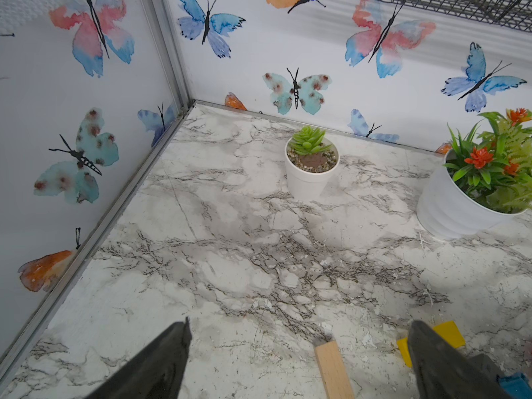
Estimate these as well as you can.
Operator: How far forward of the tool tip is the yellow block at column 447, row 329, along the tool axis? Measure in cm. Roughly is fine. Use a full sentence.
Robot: Along the tool axis, the yellow block at column 447, row 329 sits beyond the tool tip by 14 cm.
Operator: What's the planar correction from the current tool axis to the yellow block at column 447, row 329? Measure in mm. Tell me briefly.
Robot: Shift 216 mm right and 202 mm down.
